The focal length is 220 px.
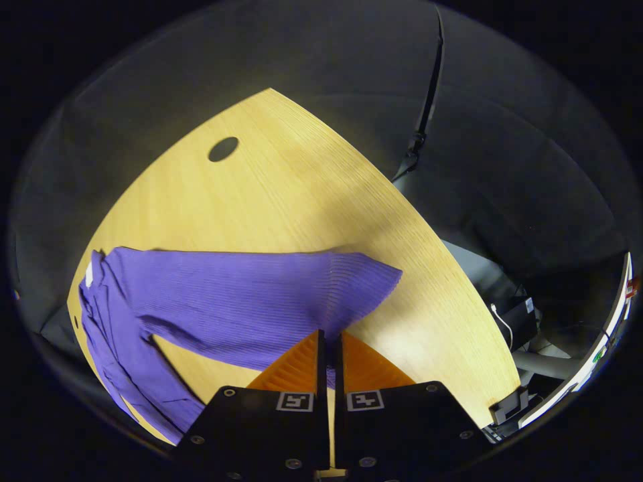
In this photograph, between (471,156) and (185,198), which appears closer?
(185,198)

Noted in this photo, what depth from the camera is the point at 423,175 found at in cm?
69.6

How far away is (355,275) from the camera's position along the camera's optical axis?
176 millimetres

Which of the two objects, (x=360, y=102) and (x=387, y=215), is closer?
(x=387, y=215)

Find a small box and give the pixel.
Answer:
[516, 314]

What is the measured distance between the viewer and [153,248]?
24.5cm

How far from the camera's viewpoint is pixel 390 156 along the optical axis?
0.66 metres

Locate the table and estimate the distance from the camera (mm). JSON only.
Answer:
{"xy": [295, 194], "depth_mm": 228}

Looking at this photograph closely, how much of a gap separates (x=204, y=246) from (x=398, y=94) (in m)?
0.54

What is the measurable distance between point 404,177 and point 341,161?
0.66 m

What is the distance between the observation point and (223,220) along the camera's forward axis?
23.4cm

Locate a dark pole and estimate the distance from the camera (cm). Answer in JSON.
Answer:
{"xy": [422, 120], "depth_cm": 46.2}

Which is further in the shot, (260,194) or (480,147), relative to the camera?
(480,147)

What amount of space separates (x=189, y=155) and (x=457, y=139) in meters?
0.63

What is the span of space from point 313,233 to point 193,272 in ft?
0.49

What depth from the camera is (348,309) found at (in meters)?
0.17

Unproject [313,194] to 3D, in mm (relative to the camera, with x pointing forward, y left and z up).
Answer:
(224, 9, 56)

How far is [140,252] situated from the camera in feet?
0.80

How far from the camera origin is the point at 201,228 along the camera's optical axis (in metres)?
0.24

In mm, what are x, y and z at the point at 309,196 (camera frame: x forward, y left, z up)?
(224, 12, 54)
